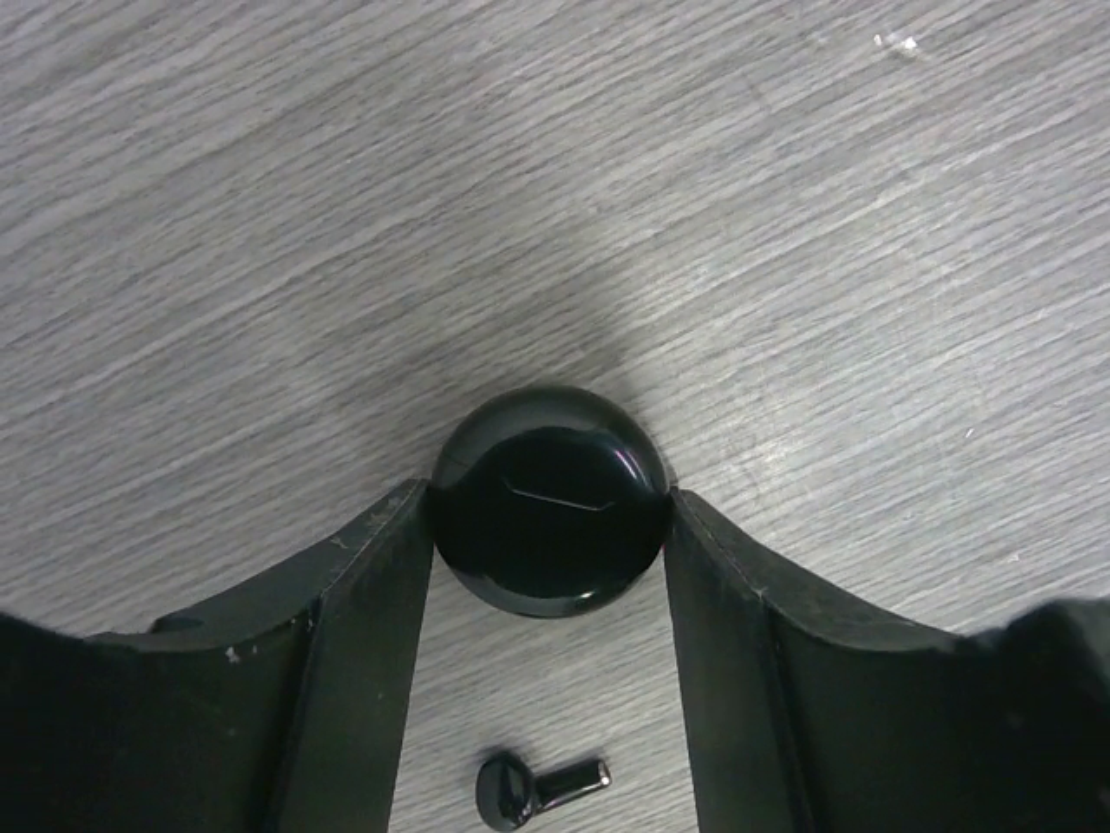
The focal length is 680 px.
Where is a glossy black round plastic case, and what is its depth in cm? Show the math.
Location: (548, 502)
Opposite edges: (429, 502), (668, 502)
Apparent span = 668 − 429 = 239 px
Actual span ≈ 4.7 cm
Depth = focal length × actual span ÷ apparent span = 680 × 4.7 ÷ 239 = 13.4 cm
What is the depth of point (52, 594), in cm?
15.3
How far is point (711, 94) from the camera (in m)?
0.131
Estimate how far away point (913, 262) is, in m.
0.141
